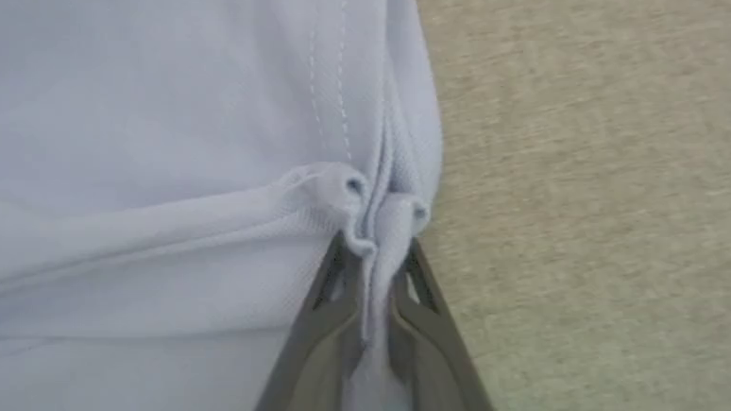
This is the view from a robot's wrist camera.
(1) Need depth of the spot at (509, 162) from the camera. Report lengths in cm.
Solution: 11.3
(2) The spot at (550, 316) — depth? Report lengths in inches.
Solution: 4.3
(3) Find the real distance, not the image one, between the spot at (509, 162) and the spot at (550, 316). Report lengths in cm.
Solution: 3.7
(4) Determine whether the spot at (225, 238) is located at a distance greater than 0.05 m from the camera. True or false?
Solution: True.
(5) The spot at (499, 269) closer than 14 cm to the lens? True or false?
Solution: True.
